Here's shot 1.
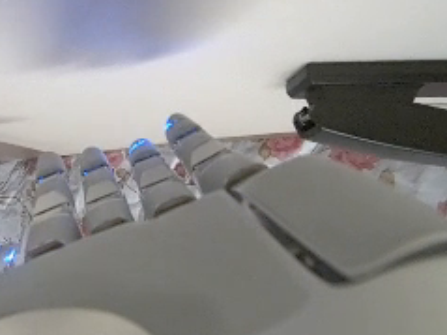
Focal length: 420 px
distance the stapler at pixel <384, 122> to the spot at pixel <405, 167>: 13.0 in
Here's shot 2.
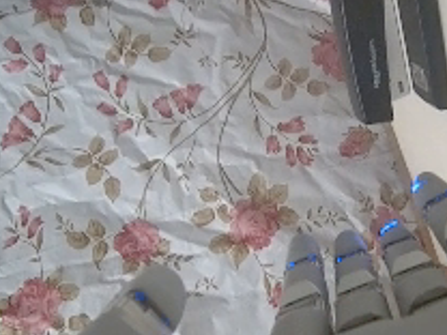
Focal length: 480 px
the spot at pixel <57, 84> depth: 24.2 in
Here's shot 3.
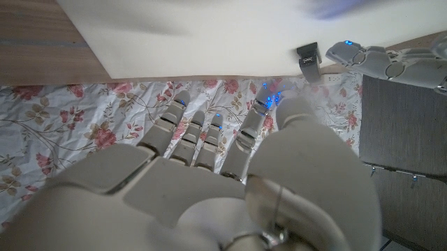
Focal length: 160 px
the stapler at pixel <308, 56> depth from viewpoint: 12.4 in
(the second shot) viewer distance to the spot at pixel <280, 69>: 22.8 in
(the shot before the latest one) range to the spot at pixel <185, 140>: 22.6 in
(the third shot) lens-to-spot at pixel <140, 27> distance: 7.3 in
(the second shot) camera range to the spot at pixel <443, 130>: 12.0 in
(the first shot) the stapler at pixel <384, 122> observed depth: 10.9 in
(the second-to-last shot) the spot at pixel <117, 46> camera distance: 24.0 in
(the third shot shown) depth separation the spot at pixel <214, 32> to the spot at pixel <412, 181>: 56.7 in
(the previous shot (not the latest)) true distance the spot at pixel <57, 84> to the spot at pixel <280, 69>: 9.9 in
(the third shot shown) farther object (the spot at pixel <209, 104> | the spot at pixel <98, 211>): the spot at pixel <209, 104>
